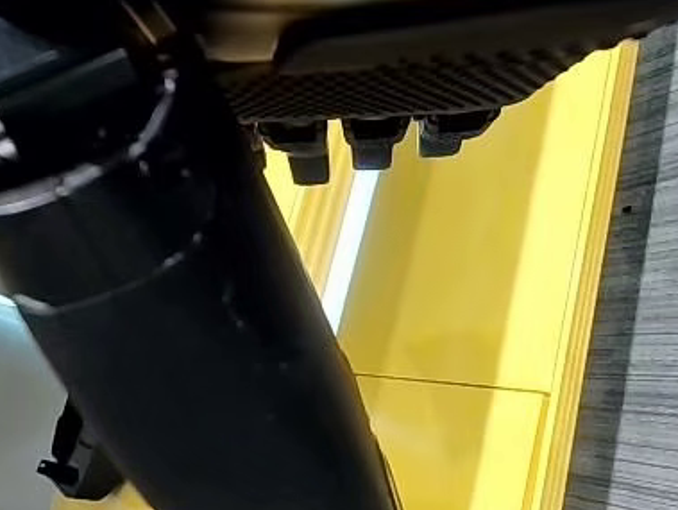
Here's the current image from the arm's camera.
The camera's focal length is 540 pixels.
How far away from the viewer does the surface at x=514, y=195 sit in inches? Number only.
26.9
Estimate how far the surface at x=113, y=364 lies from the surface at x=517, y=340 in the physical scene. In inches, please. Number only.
23.2
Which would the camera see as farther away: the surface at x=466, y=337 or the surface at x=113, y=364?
surface at x=466, y=337
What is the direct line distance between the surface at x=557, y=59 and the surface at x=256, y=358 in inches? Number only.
1.8
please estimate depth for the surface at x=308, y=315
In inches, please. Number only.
2.5
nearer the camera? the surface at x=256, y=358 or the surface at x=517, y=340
surface at x=256, y=358
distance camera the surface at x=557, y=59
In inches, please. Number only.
2.4
